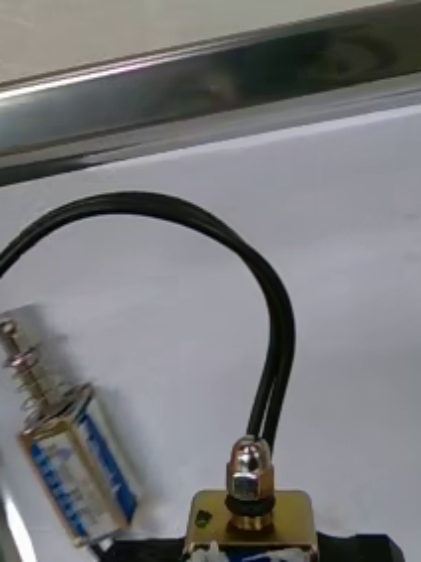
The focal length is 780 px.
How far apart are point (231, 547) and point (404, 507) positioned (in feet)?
0.329

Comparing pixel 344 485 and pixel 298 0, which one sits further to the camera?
pixel 344 485

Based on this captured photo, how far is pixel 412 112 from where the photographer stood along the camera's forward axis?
0.157 meters

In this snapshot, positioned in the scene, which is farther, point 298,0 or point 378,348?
point 378,348

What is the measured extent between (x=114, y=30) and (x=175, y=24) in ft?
0.042

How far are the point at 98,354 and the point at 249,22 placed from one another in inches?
3.13

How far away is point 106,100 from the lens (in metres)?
0.134

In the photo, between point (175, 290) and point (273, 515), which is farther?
point (175, 290)

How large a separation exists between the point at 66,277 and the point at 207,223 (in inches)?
1.31

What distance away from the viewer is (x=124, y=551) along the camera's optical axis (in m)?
0.106

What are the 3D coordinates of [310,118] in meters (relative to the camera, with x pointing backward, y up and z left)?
(-0.159, 0.034, -0.021)

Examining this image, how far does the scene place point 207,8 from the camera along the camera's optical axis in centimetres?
15.4

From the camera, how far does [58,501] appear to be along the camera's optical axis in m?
0.174

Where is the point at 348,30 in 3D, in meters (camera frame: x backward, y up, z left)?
(-0.126, 0.042, -0.023)

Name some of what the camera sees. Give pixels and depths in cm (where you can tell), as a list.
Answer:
- black cable [193,225]
- metal tray [316,66]: 12.9 cm

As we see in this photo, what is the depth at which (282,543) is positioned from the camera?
0.098 m

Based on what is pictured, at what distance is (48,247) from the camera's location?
0.170 meters

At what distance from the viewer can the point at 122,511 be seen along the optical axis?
0.571ft
